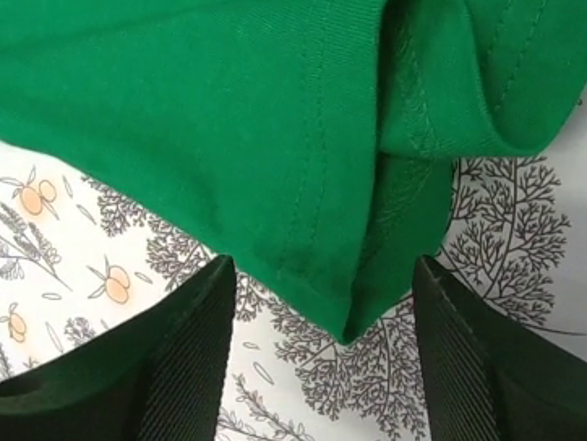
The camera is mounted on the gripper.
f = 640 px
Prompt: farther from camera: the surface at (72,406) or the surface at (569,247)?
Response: The surface at (569,247).

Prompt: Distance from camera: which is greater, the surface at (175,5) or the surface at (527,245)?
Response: The surface at (175,5).

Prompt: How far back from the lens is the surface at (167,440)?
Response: 9.2 cm.

